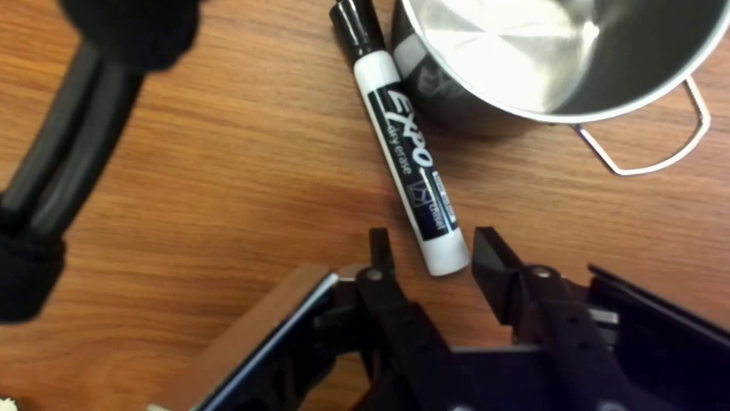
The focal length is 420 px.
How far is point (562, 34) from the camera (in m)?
0.18
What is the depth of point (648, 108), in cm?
19.1
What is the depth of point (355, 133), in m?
0.19
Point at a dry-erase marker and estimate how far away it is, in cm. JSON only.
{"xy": [411, 165], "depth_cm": 17.3}
